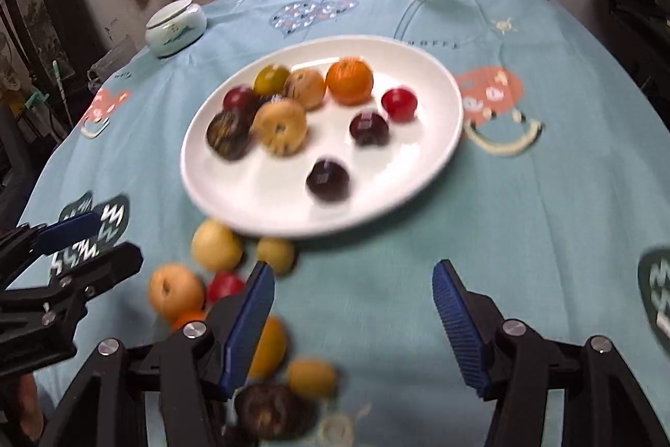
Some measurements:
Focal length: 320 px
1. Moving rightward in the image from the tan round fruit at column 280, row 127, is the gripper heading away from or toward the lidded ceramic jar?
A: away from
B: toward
A
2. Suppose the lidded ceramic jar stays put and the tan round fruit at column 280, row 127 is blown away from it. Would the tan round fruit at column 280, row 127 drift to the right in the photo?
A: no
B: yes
B
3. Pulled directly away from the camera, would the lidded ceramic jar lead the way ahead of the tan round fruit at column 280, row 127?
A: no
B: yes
B
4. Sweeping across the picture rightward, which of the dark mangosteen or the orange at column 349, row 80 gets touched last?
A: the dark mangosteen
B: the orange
B
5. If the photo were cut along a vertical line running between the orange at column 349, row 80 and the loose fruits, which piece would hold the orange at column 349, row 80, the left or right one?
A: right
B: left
A
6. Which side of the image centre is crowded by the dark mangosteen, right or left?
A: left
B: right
A
